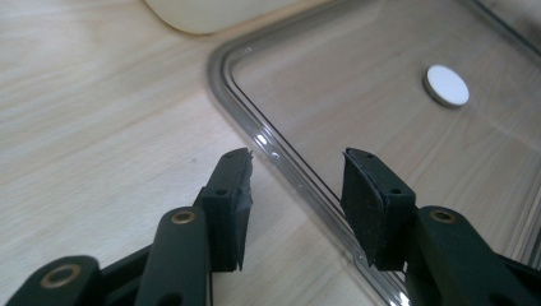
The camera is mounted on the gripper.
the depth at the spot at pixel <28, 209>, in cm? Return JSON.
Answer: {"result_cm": 10.3}
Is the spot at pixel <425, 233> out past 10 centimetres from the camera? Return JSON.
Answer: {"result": false}
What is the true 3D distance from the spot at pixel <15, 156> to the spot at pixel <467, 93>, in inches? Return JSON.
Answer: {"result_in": 10.6}
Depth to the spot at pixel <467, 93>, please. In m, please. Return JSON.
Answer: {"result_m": 0.205}
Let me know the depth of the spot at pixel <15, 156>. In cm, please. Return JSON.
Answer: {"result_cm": 10.9}
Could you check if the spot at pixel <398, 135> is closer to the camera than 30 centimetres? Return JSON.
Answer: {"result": true}
